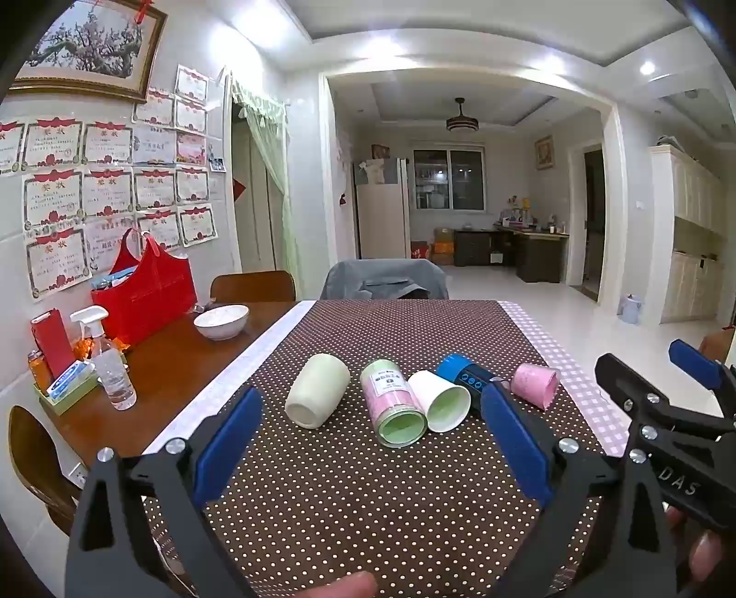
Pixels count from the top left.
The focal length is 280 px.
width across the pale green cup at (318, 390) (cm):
7.2
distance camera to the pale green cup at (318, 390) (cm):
37.7
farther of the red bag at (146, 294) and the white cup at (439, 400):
red bag
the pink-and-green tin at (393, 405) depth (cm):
33.9
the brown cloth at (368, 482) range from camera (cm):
28.9
